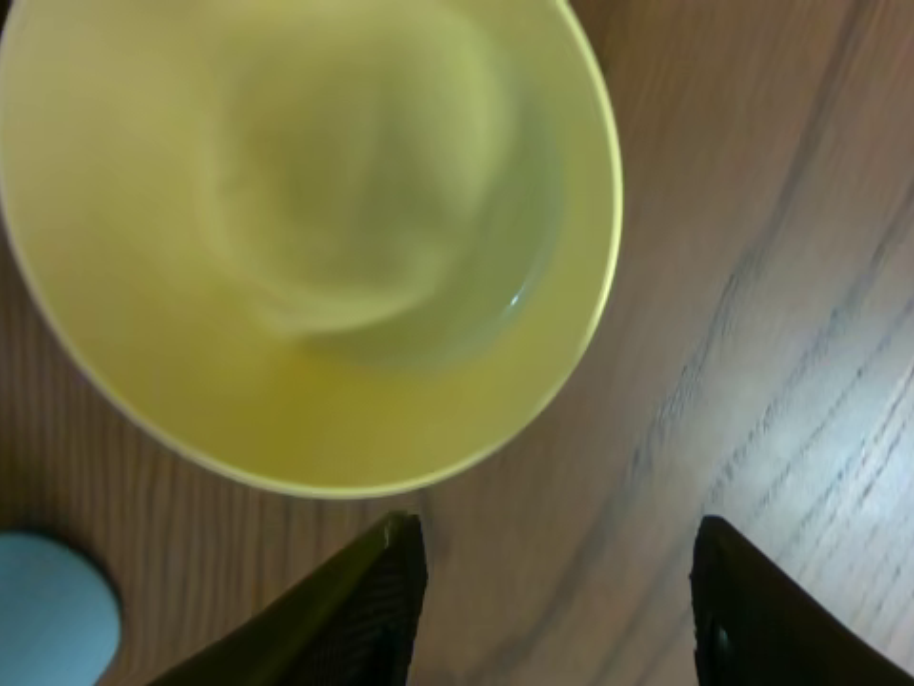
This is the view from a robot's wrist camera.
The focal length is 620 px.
Is the yellow cup sitting left or right of the fingertips?
a. right b. left
b
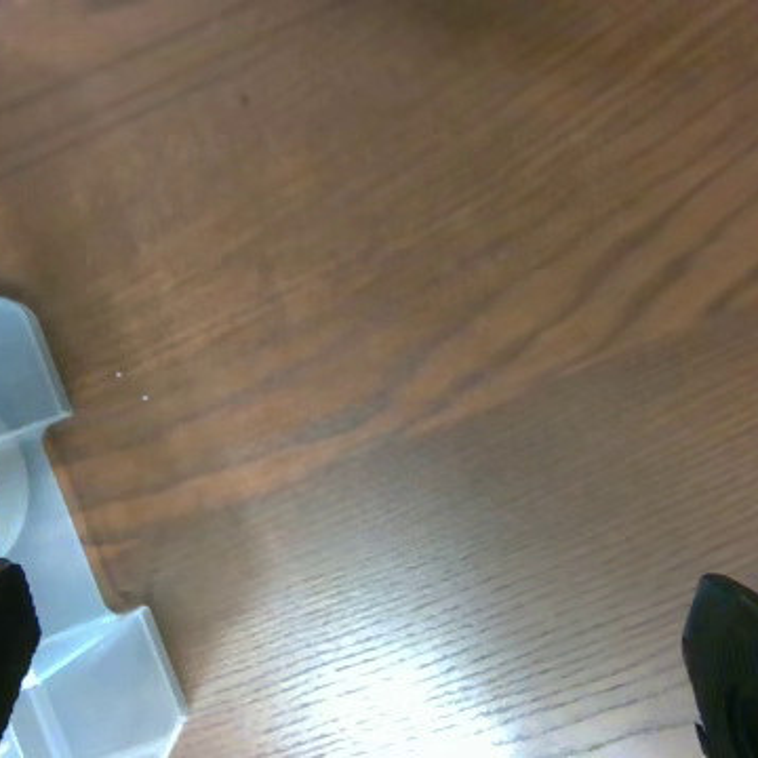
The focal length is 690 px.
Is the container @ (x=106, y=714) sitting left or right of the fingertips?
a. left b. right
a
